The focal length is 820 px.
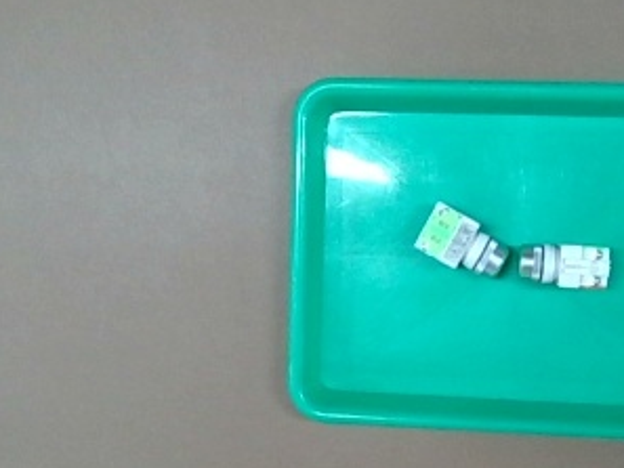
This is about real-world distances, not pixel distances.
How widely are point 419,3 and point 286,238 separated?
0.651ft

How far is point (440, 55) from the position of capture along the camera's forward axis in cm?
60.7

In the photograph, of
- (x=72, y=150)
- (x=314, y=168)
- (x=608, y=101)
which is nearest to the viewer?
(x=608, y=101)

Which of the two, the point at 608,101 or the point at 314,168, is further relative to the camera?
the point at 314,168

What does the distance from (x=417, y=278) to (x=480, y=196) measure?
0.077 m

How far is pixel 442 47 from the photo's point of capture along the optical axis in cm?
60.7

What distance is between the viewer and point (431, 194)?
0.608 metres

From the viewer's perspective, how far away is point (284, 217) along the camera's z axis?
0.629 metres

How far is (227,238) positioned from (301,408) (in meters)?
0.142

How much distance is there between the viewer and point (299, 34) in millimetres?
625

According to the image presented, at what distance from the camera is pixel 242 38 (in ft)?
2.075

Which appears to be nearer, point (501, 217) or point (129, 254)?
point (501, 217)

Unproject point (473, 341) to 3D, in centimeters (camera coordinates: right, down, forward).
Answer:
(12.2, 8.1, 60.4)

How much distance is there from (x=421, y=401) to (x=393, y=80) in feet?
0.780

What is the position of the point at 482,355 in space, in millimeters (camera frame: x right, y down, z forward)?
(129, 92, 604)

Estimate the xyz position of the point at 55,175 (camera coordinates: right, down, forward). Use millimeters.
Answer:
(-199, -44, 660)

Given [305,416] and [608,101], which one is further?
[305,416]

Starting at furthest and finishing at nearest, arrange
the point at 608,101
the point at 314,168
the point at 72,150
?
the point at 72,150 > the point at 314,168 > the point at 608,101

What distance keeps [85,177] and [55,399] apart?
18.1cm

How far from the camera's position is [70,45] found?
0.656 meters

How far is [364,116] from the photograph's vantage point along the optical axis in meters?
0.615

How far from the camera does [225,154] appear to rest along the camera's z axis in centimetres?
63.6

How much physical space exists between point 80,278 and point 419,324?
0.269 metres
